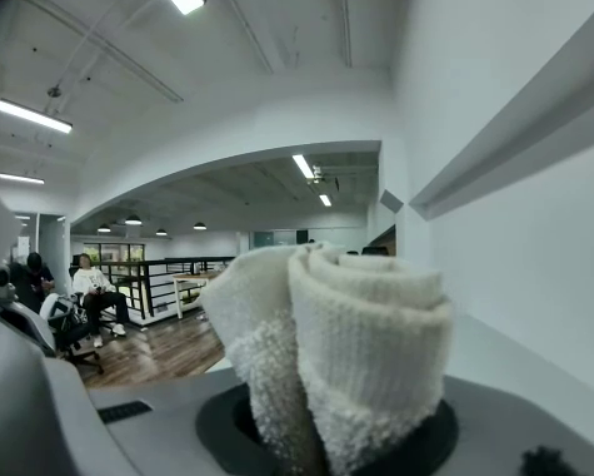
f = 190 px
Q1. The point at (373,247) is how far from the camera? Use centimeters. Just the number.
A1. 211.8

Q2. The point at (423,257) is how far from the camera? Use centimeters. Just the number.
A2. 125.5

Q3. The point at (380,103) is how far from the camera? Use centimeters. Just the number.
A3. 160.7

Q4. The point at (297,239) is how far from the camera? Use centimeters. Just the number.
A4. 590.2

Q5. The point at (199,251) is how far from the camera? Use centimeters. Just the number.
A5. 572.2

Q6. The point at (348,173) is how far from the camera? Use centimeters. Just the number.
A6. 384.3

